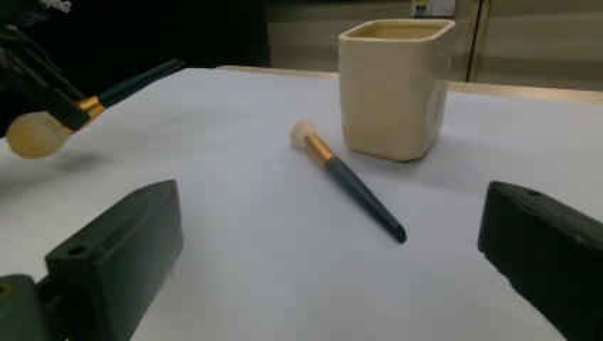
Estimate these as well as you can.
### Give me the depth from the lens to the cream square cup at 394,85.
approximately 24.1 centimetres

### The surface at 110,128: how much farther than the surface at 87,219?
approximately 17.2 centimetres

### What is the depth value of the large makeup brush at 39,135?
approximately 30.2 centimetres

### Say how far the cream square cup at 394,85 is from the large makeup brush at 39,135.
approximately 33.9 centimetres

